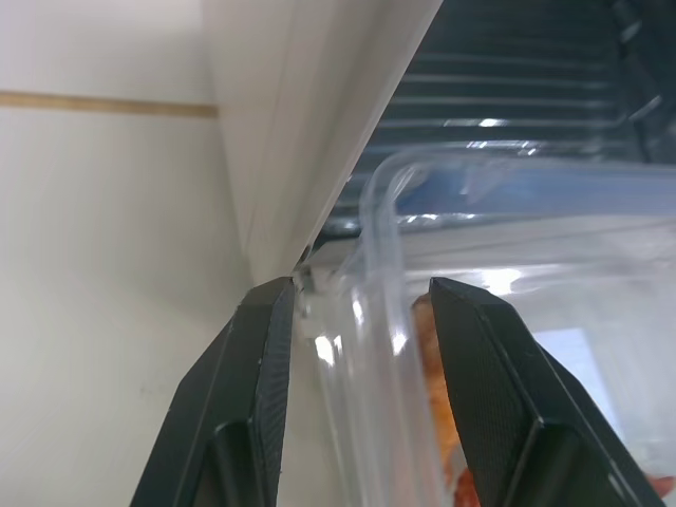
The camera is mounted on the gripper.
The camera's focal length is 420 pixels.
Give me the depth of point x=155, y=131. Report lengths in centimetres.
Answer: Maybe 22.4cm.
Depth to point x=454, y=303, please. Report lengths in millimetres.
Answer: I'd say 86mm.
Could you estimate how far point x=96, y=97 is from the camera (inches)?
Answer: About 8.8in.
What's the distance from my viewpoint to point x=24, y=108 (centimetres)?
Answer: I'd estimate 21.4cm.
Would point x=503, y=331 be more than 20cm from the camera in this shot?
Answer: No.
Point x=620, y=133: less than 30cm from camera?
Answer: Yes.
